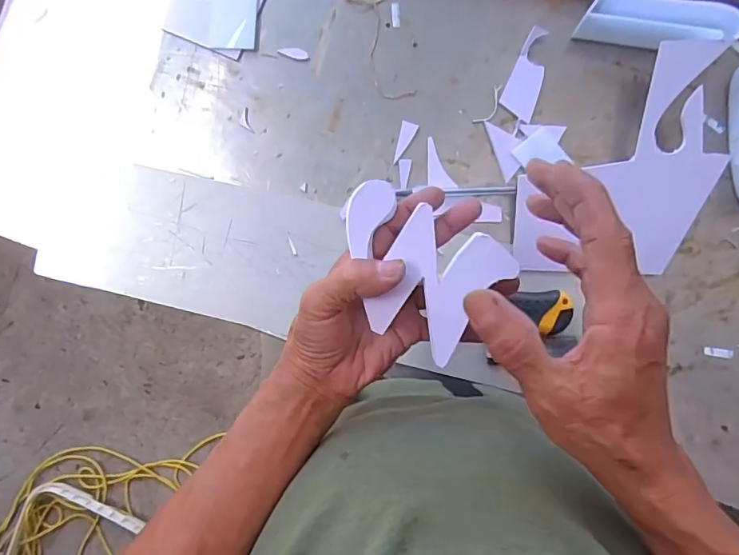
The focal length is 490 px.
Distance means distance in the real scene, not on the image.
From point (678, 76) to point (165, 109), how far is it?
0.496m

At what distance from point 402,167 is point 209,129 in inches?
8.18

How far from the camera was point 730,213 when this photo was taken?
1.552 ft

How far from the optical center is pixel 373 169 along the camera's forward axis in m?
0.496

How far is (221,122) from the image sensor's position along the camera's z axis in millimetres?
508

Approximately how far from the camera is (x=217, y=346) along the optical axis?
4.219 ft

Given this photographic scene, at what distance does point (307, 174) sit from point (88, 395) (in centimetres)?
114.8

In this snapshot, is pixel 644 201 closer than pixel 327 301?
No

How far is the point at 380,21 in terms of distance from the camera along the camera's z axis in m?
0.501

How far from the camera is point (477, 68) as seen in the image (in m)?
0.492

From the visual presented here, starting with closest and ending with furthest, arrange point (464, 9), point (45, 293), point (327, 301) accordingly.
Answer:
1. point (327, 301)
2. point (464, 9)
3. point (45, 293)

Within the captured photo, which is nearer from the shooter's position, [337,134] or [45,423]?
[337,134]

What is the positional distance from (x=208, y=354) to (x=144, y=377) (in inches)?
7.51

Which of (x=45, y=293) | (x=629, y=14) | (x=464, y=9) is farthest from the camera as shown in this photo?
(x=45, y=293)

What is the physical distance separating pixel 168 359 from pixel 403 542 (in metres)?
1.172

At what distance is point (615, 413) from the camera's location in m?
0.234

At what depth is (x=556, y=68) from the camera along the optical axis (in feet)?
1.593

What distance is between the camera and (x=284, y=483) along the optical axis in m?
0.329

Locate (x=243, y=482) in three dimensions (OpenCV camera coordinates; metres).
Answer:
(-0.083, 0.134, 0.315)

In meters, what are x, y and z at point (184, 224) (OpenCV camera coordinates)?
(-0.196, -0.056, 0.503)

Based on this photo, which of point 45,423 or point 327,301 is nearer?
point 327,301

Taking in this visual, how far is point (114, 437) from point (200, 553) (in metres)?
1.158

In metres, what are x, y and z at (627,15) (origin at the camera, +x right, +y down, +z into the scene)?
(0.231, -0.235, 0.452)
